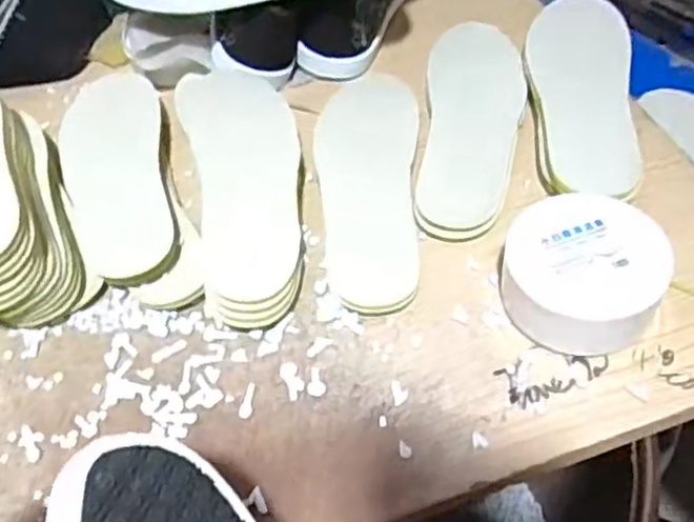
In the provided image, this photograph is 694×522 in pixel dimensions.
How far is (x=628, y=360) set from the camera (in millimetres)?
456

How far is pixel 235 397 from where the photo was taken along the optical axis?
0.466 m

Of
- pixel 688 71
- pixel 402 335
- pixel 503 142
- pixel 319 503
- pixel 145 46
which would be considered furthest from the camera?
pixel 688 71

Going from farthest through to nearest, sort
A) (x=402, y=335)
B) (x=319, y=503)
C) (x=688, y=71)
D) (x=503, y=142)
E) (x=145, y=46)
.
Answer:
(x=688, y=71) > (x=145, y=46) > (x=503, y=142) > (x=402, y=335) > (x=319, y=503)

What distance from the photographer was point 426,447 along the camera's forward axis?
1.416 ft

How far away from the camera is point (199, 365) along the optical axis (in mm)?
483

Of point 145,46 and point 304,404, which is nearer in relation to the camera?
point 304,404

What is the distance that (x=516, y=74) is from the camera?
24.75 inches

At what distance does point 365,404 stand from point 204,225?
0.598ft

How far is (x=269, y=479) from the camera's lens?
42.7 cm

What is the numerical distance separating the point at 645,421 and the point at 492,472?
0.331 feet

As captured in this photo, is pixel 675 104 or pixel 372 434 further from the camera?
pixel 675 104

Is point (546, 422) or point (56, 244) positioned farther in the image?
point (56, 244)

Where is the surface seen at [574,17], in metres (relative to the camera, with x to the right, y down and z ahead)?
(0.210, -0.225, 0.640)

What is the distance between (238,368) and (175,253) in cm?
10.5

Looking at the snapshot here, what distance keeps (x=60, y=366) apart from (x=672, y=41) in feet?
2.290

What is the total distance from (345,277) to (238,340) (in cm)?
9.1

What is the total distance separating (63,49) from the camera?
727 millimetres

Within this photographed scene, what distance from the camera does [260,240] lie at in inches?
20.19

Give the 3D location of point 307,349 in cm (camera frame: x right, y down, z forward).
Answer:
(-2.8, 6.2, 48.4)

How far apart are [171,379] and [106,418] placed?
0.049 m

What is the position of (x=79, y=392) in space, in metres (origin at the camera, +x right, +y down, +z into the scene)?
(-0.186, 0.091, 0.482)

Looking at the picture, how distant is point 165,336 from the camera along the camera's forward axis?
503 mm
